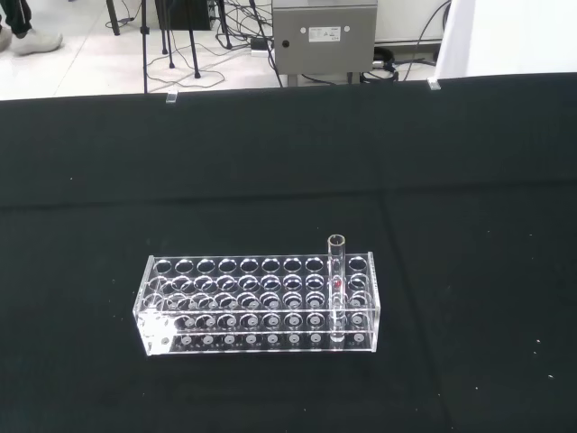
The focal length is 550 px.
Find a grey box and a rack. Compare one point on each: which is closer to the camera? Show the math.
Grey box: at (324, 36), depth ~ 196.8 cm
Rack: at (256, 306), depth ~ 59.0 cm
Depths: 59.0 < 196.8
Closer: rack
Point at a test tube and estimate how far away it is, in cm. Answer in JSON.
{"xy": [337, 287], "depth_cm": 54.9}
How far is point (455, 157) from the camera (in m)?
0.870
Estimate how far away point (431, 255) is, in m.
0.703
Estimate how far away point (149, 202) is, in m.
0.798
